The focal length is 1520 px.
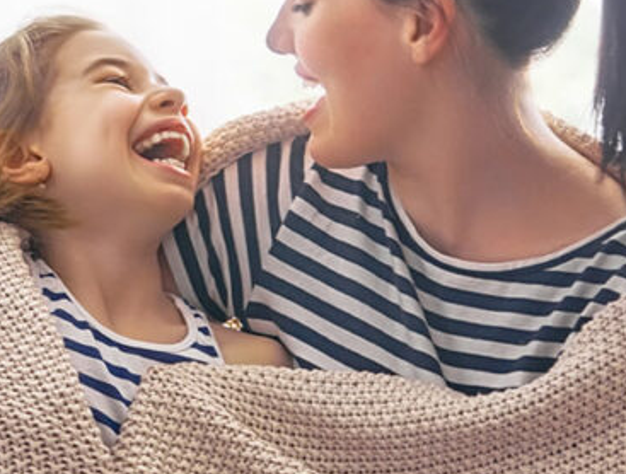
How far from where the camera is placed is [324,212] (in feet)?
4.81

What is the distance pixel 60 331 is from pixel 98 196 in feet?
0.45

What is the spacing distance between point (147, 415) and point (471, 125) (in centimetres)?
40

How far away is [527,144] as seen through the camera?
142 centimetres

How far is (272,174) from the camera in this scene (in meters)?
1.48

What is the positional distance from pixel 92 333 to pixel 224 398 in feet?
0.44

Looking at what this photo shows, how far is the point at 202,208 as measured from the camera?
147cm

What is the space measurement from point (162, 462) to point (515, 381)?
321mm

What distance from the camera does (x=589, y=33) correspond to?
2.42m

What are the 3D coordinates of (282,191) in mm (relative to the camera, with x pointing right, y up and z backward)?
(-30, 44, -1478)

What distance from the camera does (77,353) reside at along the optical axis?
52.6 inches

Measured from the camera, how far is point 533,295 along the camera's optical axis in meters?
1.37

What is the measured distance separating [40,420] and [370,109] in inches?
16.0

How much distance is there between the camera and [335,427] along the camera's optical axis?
52.7 inches

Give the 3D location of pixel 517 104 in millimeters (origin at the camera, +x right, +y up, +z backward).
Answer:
(188, 121, -1422)

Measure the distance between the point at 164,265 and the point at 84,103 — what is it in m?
0.18

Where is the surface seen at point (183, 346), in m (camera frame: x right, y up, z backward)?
(-0.12, -0.10, -1.39)

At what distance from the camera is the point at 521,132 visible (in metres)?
1.42
